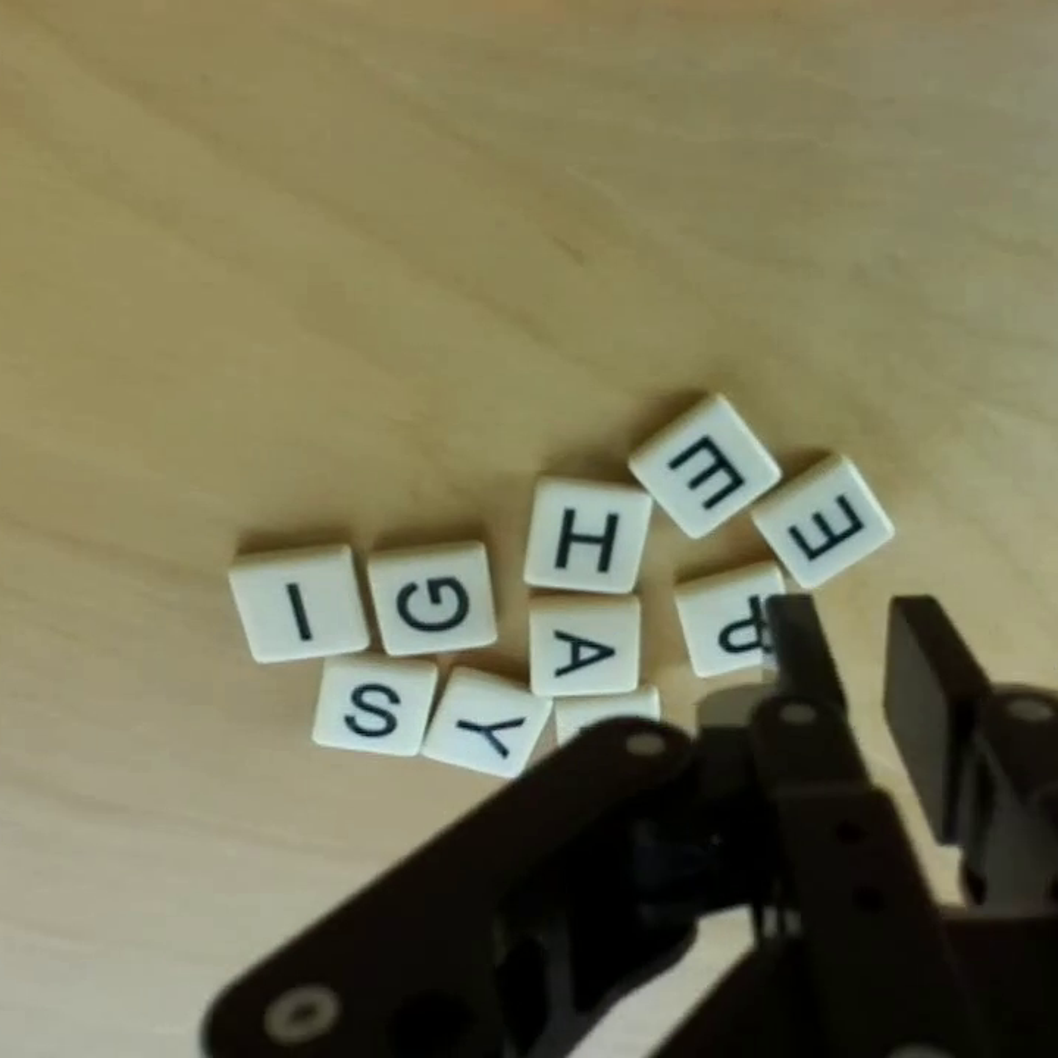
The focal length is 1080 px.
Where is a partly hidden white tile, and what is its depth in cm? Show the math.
Pixel: (492, 717)
Edge pixels: (437, 708), (537, 742)
Apparent size = sqrt((537 - 437)**2 + (742 - 708)**2) = 106 px
Actual size ~ 1.9 cm
Depth = focal length * actual size / apparent size = 1080 * 1.9 / 106 = 19.4 cm
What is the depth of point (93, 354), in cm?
15.4
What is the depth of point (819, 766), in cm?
11.7
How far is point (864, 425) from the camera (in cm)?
17.9
